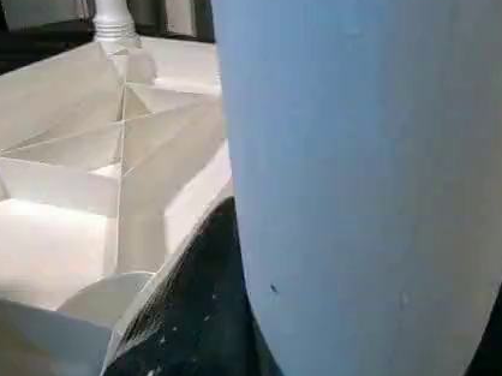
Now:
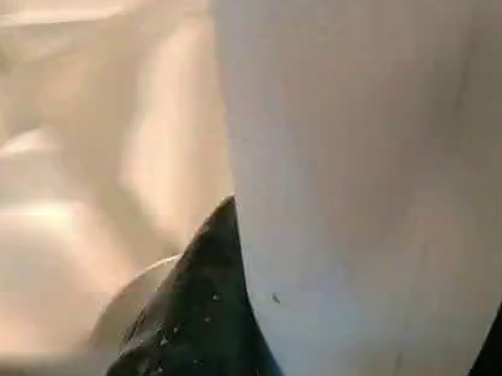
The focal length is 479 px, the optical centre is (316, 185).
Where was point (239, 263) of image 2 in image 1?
on the gripper
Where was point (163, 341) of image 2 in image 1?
on the gripper
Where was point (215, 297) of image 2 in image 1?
on the gripper
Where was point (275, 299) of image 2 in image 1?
moved
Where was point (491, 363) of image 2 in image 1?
on the gripper
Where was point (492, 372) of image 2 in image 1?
on the gripper
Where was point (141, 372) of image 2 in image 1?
on the gripper
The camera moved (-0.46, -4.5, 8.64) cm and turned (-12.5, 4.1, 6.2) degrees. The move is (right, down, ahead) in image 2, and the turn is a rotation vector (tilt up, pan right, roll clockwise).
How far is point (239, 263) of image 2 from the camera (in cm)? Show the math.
In image 1: it moves with the camera, so can't triangulate
Depth by eye ~ 7.3 cm
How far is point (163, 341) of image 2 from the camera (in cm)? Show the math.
In image 1: it moves with the camera, so can't triangulate
Depth by eye ~ 6.0 cm
